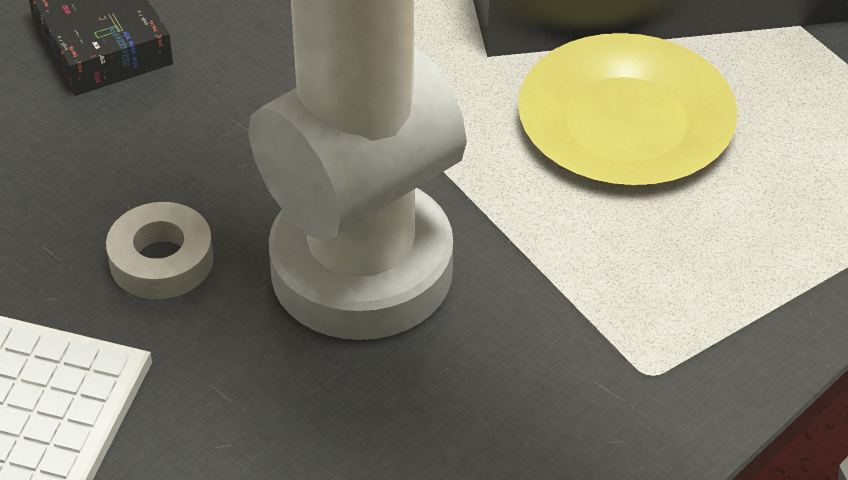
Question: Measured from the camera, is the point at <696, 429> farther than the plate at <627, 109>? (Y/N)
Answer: N

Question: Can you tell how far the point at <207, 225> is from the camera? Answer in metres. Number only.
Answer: 1.23

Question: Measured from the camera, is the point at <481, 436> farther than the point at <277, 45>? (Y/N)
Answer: N

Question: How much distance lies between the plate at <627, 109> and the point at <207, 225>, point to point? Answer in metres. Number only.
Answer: 0.30

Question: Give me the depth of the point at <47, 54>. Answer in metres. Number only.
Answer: 1.37

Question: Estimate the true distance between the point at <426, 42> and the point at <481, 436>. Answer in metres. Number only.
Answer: 0.34

